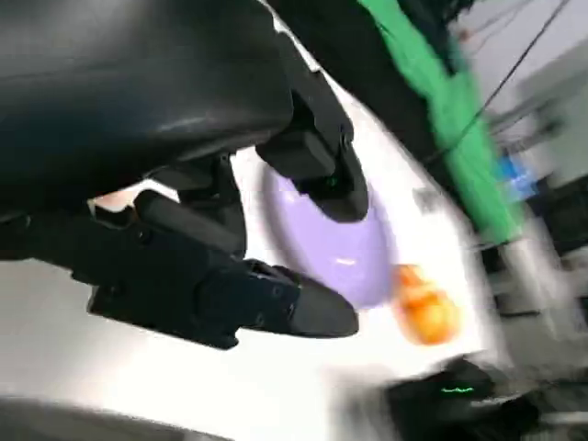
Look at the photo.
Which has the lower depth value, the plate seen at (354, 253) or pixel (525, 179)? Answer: the plate seen at (354, 253)
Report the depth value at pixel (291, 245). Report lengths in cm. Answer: about 31.5 centimetres
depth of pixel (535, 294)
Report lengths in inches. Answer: about 38.8 inches
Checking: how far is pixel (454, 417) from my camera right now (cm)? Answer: about 26.4 centimetres
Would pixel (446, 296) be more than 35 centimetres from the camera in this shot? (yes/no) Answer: yes
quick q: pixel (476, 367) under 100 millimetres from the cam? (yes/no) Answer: no
